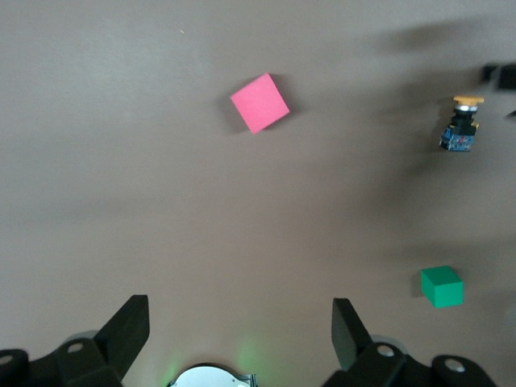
- the green cube width estimate: 69 millimetres
